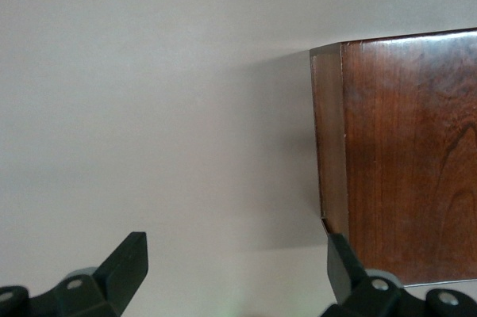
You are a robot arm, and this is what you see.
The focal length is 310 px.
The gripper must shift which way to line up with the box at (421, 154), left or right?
right
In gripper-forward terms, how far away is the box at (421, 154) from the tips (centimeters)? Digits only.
22.5
